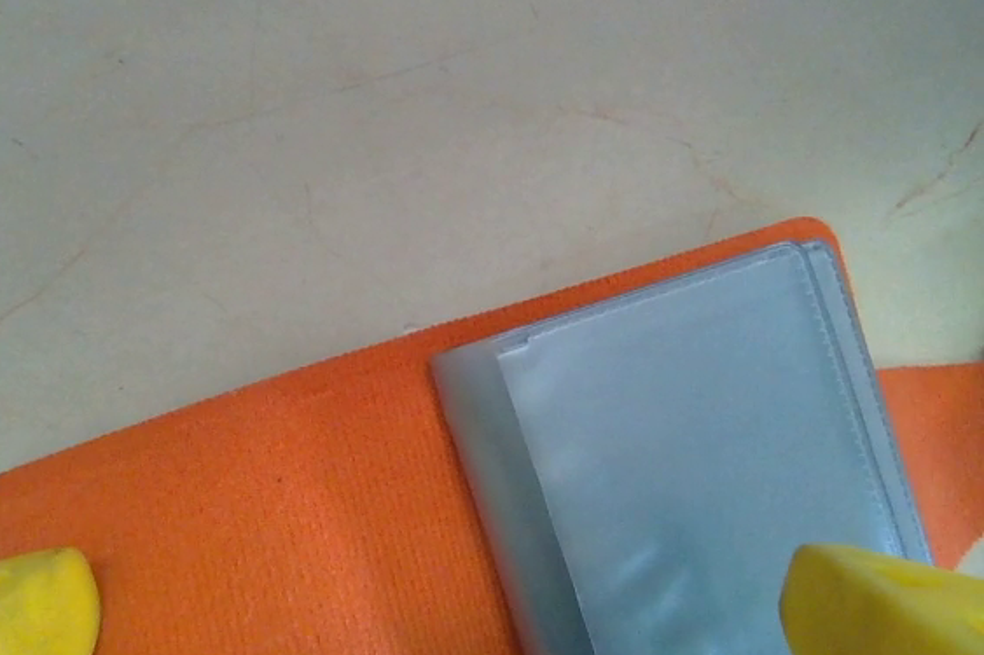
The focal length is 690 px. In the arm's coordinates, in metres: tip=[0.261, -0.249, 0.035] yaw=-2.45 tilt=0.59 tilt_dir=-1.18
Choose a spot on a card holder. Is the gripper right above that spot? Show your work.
Card holder: pixel (675, 432)
Where the gripper would land: (416, 556)
Gap right in the image ≈ 0.042 m
Gap up in the image ≈ 0.019 m
Image right, in the arm's axes = (cos(yaw), sin(yaw)) = (cos(-2.45), sin(-2.45)) = (-0.770, -0.638)
Image up, in the arm's axes = (-sin(yaw), cos(yaw)) = (0.638, -0.770)
Move = gap right × image right + gap up × image up = 0.042 × (-0.770, -0.638) + 0.019 × (0.638, -0.770) = (-0.020, -0.041) m
Target = tip + move = (0.261, -0.249) + (-0.020, -0.041) = (0.241, -0.290) m
Length of the move = √((-0.020)² + (-0.041)²) = 0.046 m
Lined up (within 0.02 m)? 0.046 ≥ 0.02, so no
